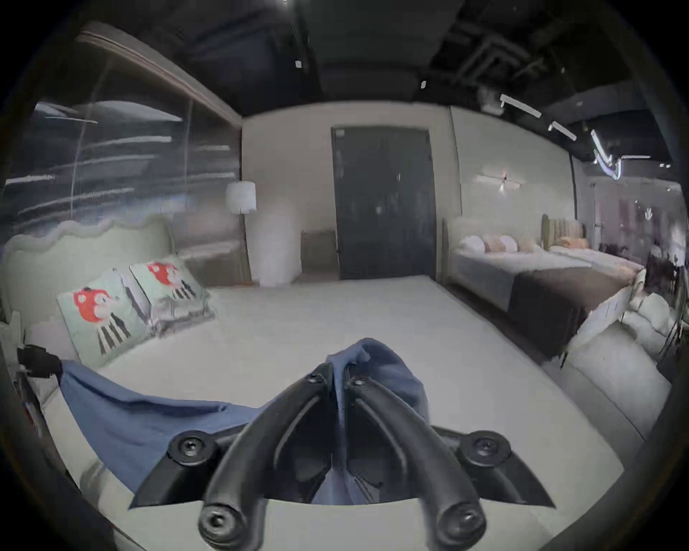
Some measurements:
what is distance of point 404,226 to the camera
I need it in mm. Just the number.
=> 2745
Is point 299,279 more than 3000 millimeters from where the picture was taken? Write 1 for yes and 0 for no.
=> 0
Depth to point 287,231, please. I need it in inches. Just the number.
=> 108.3
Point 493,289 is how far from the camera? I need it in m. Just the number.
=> 1.624
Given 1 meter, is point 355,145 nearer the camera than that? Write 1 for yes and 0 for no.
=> 0
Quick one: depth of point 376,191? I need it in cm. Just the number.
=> 262.9
